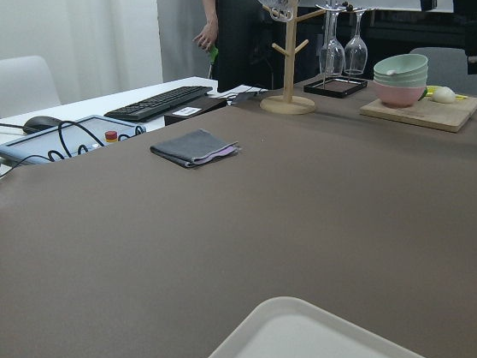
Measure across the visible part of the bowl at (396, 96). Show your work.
Actual span ~ 11.4 cm
Opposite edges: (375, 93), (421, 95)
Span in pixels = sqrt((421 - 375)**2 + (95 - 93)**2) = 46 px
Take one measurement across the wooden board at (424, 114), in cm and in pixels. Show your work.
Actual span ~ 24.2 cm
Opposite edges: (373, 116), (471, 114)
Span in pixels = sqrt((471 - 373)**2 + (116 - 114)**2) = 98 px
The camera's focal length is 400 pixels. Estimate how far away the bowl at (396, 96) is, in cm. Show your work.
Depth = focal length * actual span / span in pixels = 400 * 11.4 / 46 = 99.1 cm
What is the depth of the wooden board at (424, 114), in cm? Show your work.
Depth = focal length * actual span / span in pixels = 400 * 24.2 / 98 = 98.8 cm
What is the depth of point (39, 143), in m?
0.963
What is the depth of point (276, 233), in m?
0.507
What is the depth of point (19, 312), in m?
0.372
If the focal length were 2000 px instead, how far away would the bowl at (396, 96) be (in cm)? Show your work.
Depth = focal length * actual span / span in pixels = 2000 * 11.4 / 46 = 495.7 cm
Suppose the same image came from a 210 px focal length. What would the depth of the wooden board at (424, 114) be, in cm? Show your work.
Depth = focal length * actual span / span in pixels = 210 * 24.2 / 98 = 51.9 cm
